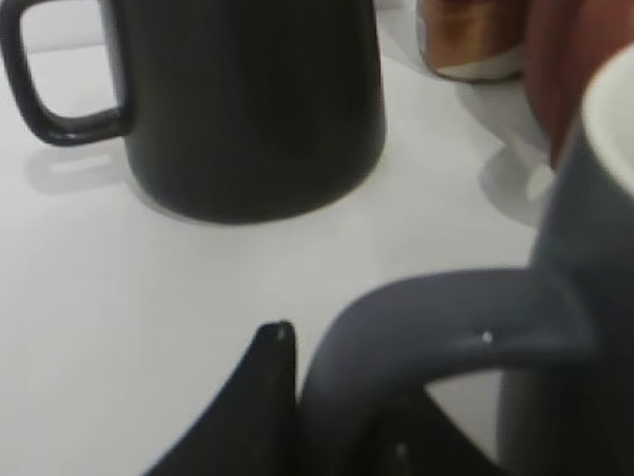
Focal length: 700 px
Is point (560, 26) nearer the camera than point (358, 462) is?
No
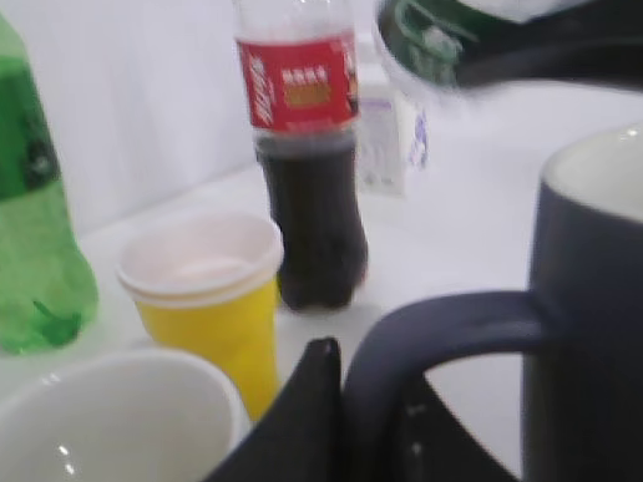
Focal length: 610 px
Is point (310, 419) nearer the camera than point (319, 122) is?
Yes
